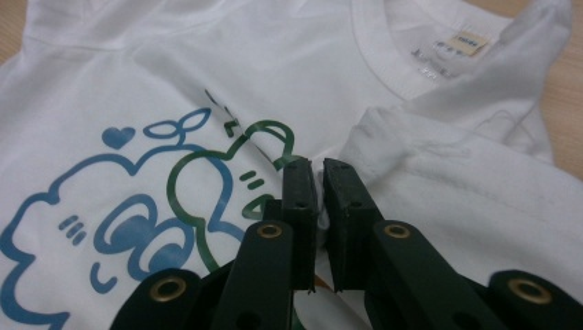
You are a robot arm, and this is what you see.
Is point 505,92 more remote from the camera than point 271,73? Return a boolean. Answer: false
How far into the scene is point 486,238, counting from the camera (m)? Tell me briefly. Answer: Estimated at 0.087 m.
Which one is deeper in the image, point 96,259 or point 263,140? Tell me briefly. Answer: Point 263,140, I'd say.
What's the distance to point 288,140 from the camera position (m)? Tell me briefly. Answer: Depth: 0.116 m.
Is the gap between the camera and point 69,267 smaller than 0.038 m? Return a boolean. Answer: false
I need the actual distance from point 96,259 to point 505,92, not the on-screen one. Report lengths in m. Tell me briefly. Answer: Close to 0.160 m.
